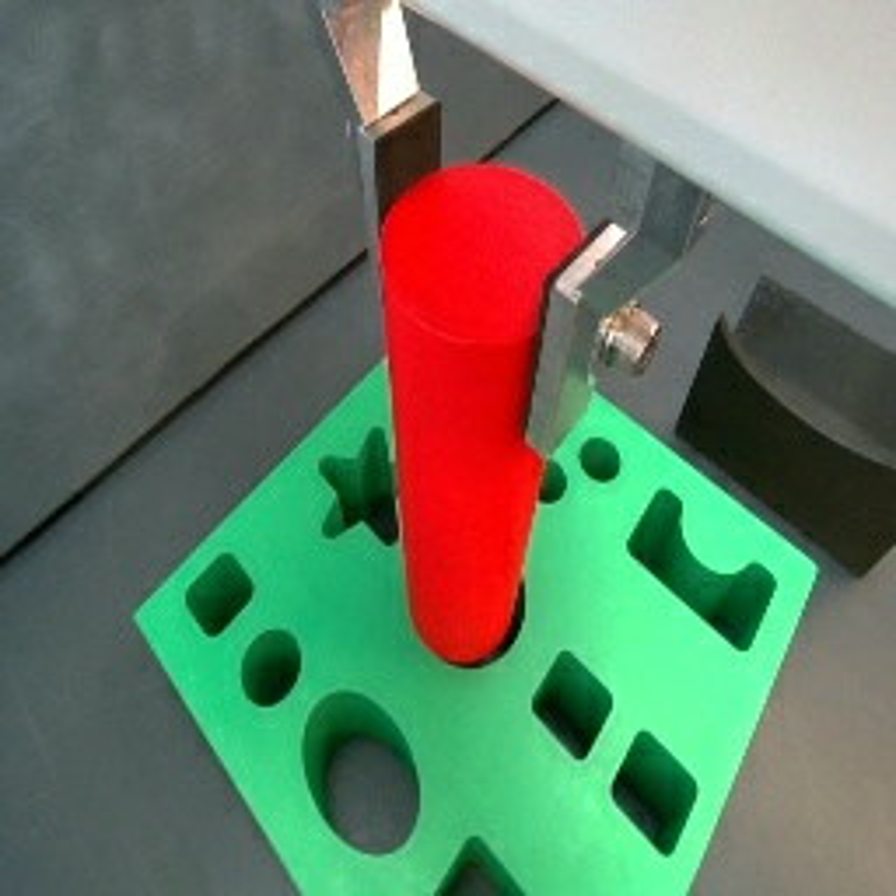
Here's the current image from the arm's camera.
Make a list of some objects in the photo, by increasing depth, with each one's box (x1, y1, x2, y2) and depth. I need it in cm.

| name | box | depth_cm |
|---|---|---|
| green shape sorting board | [136, 368, 816, 896] | 22.1 |
| black curved block | [676, 280, 896, 574] | 36.3 |

